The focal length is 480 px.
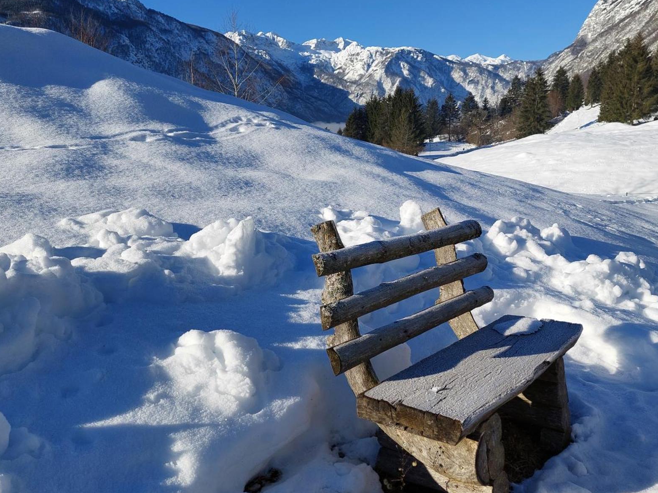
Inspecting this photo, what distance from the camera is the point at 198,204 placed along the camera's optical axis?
587cm

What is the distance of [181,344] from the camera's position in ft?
9.63

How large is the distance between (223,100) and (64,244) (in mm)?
7001

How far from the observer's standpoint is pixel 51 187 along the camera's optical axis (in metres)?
5.61

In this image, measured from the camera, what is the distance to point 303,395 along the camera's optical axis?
2.88m

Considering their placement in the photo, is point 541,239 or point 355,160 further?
point 355,160

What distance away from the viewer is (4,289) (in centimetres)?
286

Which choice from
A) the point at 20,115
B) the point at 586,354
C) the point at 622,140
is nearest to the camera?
the point at 586,354

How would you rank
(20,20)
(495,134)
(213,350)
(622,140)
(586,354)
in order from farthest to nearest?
(495,134) > (20,20) > (622,140) > (586,354) > (213,350)

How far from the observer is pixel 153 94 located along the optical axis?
922 cm

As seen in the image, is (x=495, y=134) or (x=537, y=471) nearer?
(x=537, y=471)

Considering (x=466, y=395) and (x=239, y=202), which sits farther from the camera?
(x=239, y=202)

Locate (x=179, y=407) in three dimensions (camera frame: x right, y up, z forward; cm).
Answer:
(-79, -86, 258)

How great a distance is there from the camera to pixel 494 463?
2.45 metres

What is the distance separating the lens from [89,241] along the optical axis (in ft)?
14.4

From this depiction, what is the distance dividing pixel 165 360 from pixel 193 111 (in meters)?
7.34

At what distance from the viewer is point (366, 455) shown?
114 inches

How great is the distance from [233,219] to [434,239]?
1.93 m

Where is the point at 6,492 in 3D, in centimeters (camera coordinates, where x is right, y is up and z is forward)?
(-127, -97, 193)

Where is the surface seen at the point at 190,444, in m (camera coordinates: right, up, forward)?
(-0.67, -0.97, 2.37)

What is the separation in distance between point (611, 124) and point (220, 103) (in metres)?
39.6

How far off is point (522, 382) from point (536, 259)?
11.7ft

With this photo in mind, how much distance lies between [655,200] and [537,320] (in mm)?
15622
